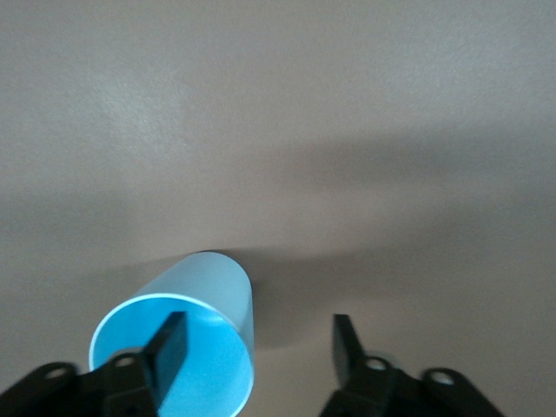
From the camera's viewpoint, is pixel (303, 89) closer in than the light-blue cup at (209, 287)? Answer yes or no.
No
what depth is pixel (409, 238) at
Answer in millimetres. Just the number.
229
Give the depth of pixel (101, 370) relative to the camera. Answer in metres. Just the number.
0.113
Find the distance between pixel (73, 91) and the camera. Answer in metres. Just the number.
0.204
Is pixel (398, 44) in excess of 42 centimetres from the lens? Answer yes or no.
No
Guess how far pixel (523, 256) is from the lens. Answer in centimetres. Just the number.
23.3
